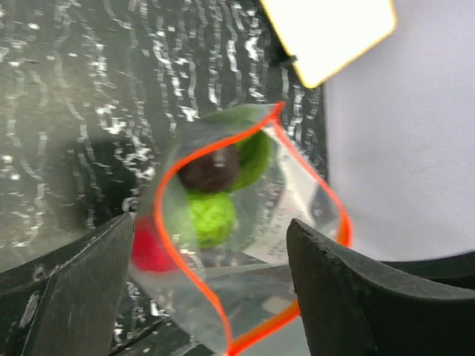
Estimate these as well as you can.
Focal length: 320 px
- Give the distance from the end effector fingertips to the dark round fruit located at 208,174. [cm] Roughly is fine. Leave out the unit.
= 10
